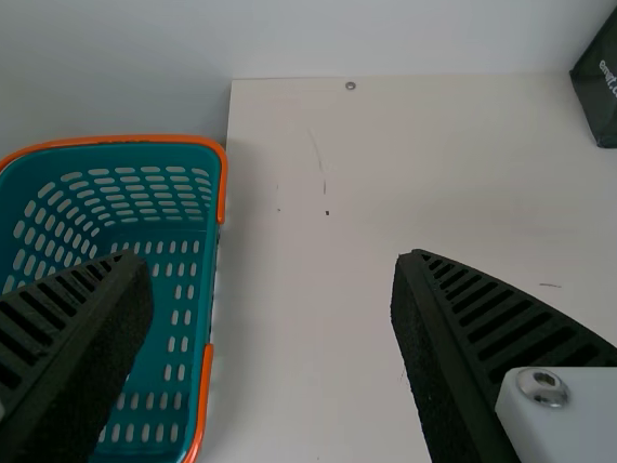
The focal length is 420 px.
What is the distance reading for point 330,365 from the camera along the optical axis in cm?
42.0

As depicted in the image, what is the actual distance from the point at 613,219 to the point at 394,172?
257 mm

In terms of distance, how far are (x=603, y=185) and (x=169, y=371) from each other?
56.4cm

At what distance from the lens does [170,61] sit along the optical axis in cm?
54.9

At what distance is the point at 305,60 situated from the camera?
1.832 ft

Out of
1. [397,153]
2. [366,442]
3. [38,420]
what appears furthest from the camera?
[397,153]

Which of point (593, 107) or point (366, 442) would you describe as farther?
point (593, 107)

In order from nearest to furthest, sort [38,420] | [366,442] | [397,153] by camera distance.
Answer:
[38,420] < [366,442] < [397,153]

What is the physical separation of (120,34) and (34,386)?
0.546 meters

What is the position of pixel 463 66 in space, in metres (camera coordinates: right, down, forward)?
(0.215, -0.229, 0.580)

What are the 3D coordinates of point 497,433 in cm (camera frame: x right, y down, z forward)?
(3.0, 3.2, 6.7)

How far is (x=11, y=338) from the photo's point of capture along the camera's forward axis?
0.260 feet

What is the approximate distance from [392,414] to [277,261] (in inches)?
7.57

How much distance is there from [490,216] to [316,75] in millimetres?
297

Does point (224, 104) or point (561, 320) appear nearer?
point (561, 320)

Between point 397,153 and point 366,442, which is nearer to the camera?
point 366,442

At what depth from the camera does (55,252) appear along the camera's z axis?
0.520 m

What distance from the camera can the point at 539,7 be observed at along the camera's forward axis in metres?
0.504

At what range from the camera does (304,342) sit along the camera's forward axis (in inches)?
16.92

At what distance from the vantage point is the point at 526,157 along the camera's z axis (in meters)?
0.529

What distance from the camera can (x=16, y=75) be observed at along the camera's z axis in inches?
21.70

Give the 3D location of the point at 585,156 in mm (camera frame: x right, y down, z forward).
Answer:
(348, -95, 530)

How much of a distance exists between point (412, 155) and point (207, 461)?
405 mm
